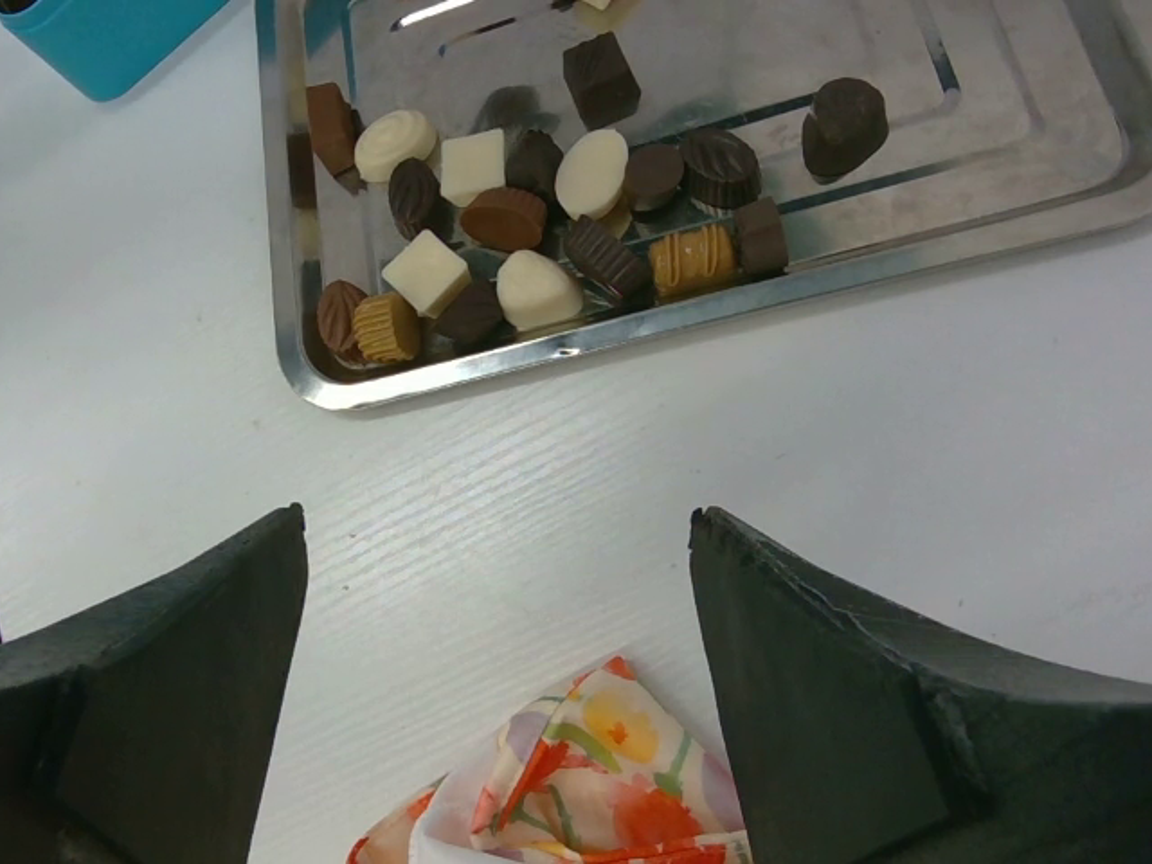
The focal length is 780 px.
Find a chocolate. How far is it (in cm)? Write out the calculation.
Position in the image: (594, 67)
Edge pixels: (572, 94), (631, 68)
Apparent size = √((631 - 572)² + (94 - 68)²) = 64 px
Physical size ≈ 2.6 cm
Depth = focal length × physical size / apparent size = 780 × 2.6 / 64 = 31.7 cm
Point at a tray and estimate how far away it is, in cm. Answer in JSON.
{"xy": [1050, 121], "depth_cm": 28.1}
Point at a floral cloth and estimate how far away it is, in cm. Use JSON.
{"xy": [605, 791], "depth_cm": 25.3}
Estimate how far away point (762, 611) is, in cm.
10.7
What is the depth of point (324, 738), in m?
0.297
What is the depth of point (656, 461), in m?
0.289
